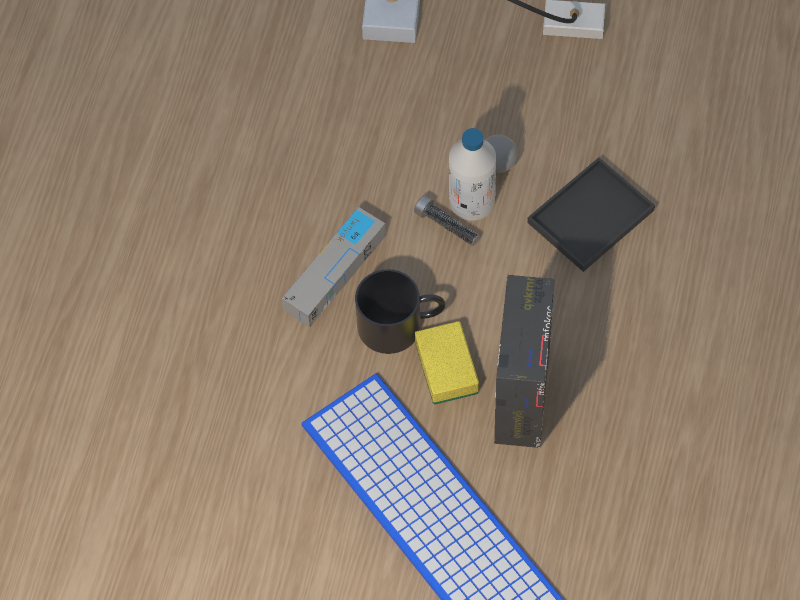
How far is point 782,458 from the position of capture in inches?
132.54

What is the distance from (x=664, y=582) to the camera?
328.3cm

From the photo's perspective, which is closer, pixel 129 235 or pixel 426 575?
pixel 426 575

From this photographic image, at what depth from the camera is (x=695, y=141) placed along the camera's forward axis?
3.615 m

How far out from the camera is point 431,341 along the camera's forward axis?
3425mm

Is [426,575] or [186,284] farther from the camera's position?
[186,284]

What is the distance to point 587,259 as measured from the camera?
352.0 cm

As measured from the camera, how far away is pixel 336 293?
3499mm

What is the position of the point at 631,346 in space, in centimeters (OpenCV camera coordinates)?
(33.0, 6.6, 345.5)

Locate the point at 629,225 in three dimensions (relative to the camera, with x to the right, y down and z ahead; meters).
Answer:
(0.334, -0.109, 3.531)

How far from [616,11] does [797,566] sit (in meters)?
0.941

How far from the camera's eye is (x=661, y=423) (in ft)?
11.142

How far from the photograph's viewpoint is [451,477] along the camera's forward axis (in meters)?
3.345

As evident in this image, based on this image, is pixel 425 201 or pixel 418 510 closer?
pixel 418 510

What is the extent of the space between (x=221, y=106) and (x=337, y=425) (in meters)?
0.573

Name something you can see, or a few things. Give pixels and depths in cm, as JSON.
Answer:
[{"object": "mug", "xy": [391, 310], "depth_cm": 348.6}, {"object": "box", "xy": [523, 361], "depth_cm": 321.5}]

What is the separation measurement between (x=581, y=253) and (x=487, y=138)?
0.730 feet

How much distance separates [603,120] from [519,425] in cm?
55.9
